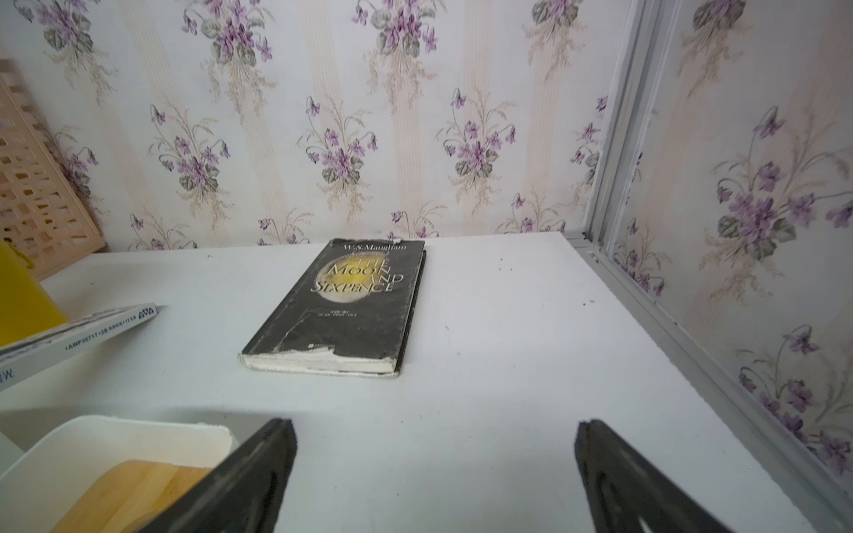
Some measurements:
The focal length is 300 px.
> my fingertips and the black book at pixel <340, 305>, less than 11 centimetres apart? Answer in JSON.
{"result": false}
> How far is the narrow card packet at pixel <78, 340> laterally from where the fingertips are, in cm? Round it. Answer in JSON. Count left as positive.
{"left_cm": 32}
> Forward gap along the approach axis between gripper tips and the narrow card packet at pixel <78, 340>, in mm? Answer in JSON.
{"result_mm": 149}
